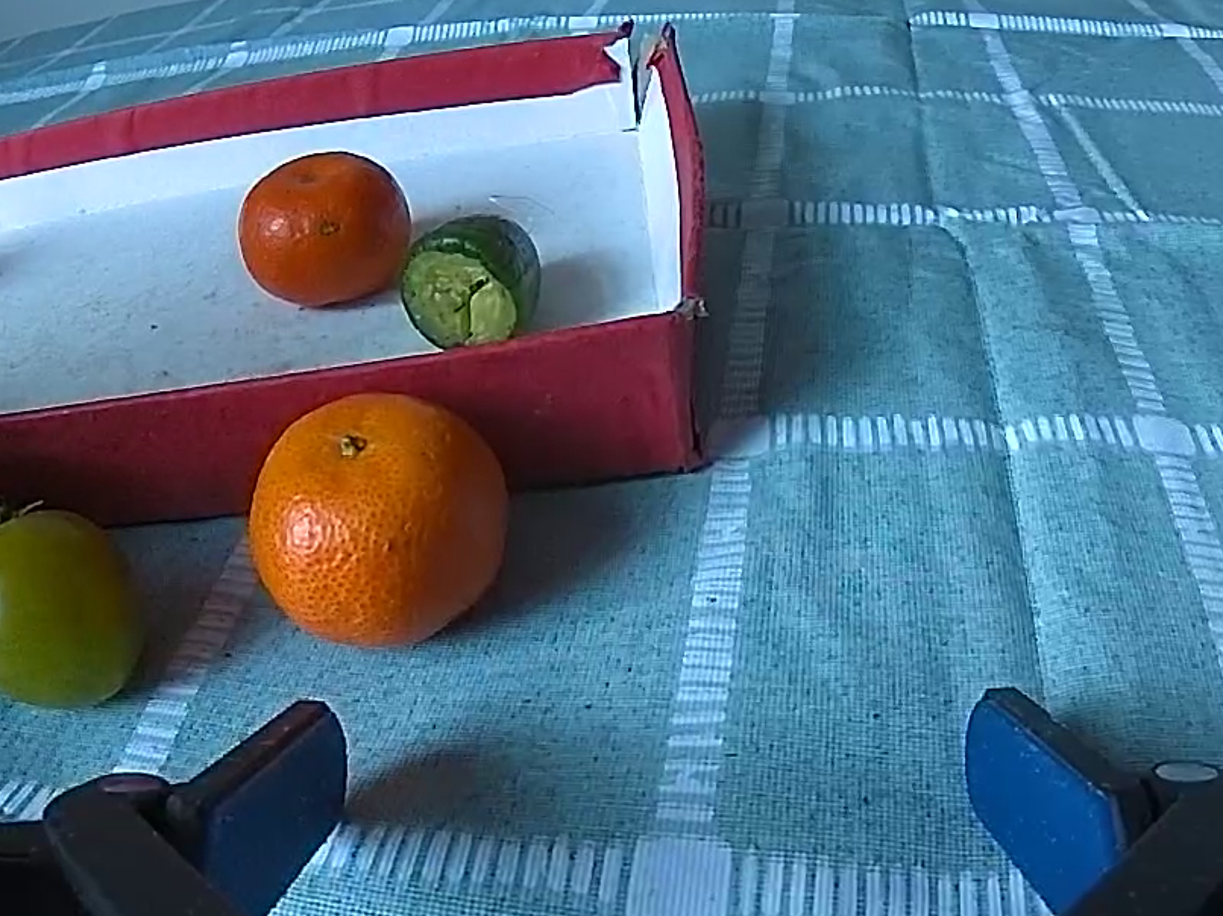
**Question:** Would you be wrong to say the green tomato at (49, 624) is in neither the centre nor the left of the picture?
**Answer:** Yes.

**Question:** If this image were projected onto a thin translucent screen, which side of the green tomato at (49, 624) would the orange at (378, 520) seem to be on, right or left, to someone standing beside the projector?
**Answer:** Right.

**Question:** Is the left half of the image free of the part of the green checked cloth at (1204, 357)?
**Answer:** Yes.

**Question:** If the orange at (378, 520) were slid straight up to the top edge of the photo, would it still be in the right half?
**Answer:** No.

